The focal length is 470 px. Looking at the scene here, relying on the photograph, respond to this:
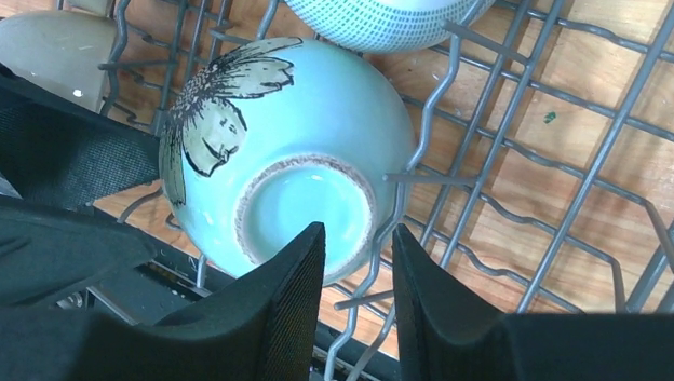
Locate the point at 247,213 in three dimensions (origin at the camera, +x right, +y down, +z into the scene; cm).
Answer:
(-3.1, 0.8, 16.8)

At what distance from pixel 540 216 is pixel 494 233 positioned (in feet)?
0.080

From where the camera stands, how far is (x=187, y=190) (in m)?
0.183

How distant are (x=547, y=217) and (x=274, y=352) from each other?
0.571 feet

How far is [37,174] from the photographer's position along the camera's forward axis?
8.54 inches

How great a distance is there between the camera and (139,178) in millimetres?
223

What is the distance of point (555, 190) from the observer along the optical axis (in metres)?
0.209

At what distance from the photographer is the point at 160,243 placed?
0.361 meters

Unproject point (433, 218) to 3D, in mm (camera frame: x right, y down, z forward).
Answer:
(50, 14, 237)

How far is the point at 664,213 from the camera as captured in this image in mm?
189

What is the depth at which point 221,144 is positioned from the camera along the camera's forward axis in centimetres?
17.4

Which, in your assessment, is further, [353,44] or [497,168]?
[497,168]

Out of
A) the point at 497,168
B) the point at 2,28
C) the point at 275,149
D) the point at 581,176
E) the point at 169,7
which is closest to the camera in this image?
the point at 275,149

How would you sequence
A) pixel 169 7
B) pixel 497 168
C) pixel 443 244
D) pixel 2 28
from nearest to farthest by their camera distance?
1. pixel 497 168
2. pixel 443 244
3. pixel 2 28
4. pixel 169 7

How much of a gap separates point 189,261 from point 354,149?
0.217 metres

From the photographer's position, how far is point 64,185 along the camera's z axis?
221 millimetres

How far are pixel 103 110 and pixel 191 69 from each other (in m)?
0.067

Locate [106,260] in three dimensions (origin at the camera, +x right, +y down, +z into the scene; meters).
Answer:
(-0.077, 0.023, 0.163)

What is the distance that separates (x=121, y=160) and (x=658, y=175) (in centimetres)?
23.7

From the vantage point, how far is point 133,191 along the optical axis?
1.180 feet

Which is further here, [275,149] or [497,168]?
[497,168]

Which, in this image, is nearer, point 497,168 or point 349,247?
point 349,247

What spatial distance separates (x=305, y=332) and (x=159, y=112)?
255 millimetres
